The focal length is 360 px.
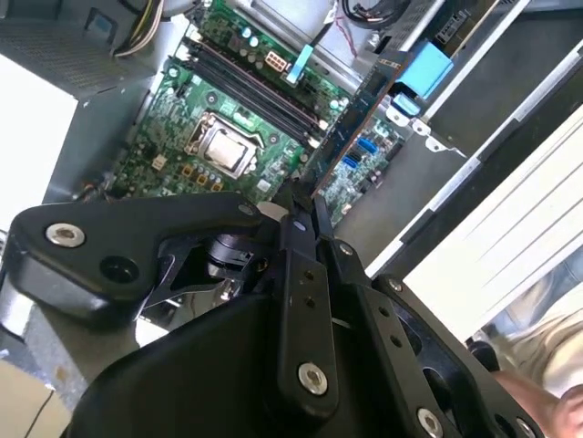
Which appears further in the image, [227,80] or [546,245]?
[546,245]

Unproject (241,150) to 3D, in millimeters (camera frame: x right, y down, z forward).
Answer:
(-52, -73, 388)

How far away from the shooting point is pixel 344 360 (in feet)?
0.261

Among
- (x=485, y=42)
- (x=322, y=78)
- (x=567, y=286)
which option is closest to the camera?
(x=485, y=42)

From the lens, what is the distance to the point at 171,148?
0.392 metres

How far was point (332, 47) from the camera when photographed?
359 millimetres

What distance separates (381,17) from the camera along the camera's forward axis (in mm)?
279

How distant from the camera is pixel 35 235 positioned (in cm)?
6.5

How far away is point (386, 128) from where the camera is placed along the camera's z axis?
380 millimetres

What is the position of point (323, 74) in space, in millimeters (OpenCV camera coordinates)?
(34, -145, 362)

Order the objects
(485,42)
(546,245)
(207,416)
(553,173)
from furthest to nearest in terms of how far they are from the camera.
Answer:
1. (546,245)
2. (553,173)
3. (485,42)
4. (207,416)

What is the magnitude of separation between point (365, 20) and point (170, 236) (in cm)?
27.6

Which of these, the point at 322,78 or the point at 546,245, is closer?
the point at 322,78

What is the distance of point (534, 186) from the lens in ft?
1.403

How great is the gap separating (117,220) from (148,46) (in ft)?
1.106

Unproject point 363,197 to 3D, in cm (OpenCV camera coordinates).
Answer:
(8.3, -2.3, 40.9)

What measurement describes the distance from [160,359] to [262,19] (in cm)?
35.5

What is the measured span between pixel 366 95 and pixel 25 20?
292 millimetres

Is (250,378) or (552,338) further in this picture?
(552,338)

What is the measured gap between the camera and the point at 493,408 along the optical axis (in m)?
0.079

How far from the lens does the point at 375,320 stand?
8.4 cm

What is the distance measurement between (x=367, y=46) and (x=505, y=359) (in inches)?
34.43

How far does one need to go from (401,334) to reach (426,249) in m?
0.195
